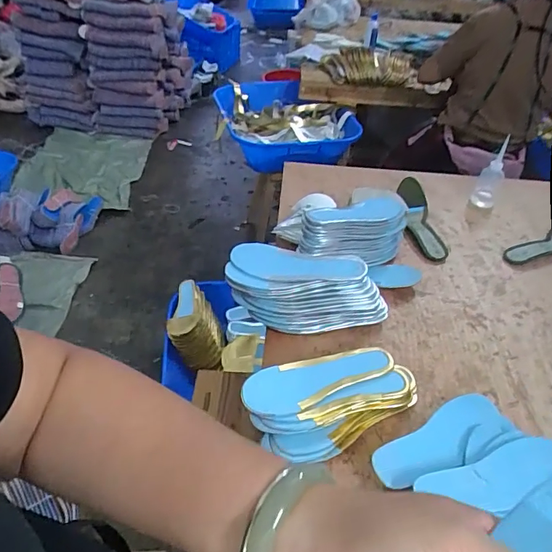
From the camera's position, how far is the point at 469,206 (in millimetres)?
1245

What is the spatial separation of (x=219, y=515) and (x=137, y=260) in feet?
6.483

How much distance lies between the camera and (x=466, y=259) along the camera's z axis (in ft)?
3.542

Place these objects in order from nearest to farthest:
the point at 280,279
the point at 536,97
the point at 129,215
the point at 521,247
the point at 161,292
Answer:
the point at 280,279, the point at 521,247, the point at 536,97, the point at 161,292, the point at 129,215

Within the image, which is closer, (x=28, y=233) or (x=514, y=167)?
(x=514, y=167)

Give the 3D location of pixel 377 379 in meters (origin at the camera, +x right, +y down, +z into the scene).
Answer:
(0.160, 0.162, 0.726)

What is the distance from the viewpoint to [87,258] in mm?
2076

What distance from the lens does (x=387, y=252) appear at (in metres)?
1.019

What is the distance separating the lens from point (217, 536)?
0.788 feet

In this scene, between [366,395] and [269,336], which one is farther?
[269,336]

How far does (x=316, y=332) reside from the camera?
0.866 m

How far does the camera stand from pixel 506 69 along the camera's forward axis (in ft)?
4.857

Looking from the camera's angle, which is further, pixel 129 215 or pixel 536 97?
pixel 129 215

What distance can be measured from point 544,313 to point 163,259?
5.254 ft

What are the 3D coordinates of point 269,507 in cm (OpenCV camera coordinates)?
(-0.3, 11.4, 22.8)

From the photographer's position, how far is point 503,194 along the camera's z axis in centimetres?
126.3

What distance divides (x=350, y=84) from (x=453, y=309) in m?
1.297

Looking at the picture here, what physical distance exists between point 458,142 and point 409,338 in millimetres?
1045

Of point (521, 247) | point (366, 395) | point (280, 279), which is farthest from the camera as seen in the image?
point (521, 247)

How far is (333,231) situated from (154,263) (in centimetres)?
134.3

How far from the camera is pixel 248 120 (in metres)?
2.002

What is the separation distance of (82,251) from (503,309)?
1.776m

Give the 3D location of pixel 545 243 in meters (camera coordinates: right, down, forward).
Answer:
(0.651, -0.078, 1.118)
